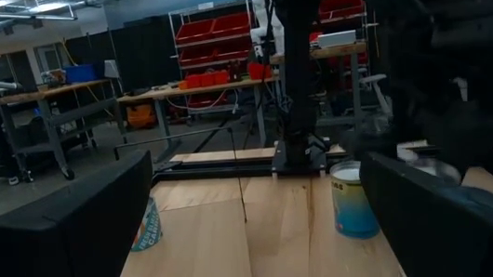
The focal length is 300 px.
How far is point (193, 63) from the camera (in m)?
3.643
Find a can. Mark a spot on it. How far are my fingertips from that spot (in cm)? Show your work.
Where the fingertips would meet: at (264, 167), depth ~ 11.0 cm
Can: at (357, 225), depth ~ 44.9 cm
Ahead = object depth - fingertip depth = 44.9 - 11.0 = 33.9 cm
Right of the fingertips ~ 17.1 cm
Down from the fingertips ~ 14.6 cm
Total distance = sqrt(ahead**2 + right**2 + down**2) = sqrt(33.9**2 + 17.1**2 + 14.6**2) = 40.7 cm
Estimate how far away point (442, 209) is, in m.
0.072
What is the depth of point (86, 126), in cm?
370.5
